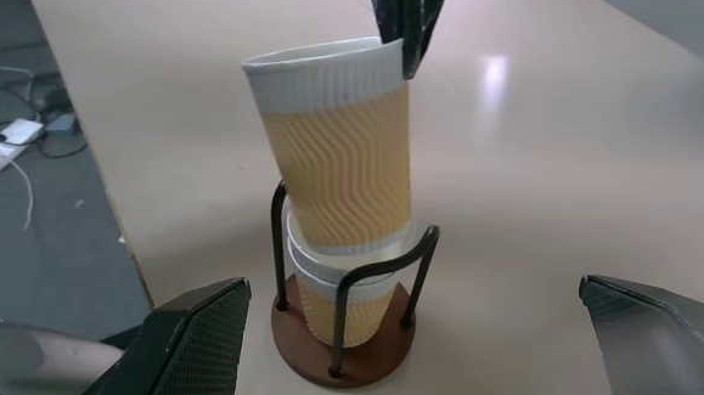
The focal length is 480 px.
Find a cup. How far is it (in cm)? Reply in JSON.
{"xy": [332, 101], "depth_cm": 18.7}
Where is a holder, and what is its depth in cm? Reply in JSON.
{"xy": [365, 364], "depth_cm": 31.5}
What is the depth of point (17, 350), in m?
0.430
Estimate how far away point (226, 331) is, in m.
0.089
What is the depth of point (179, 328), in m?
0.072
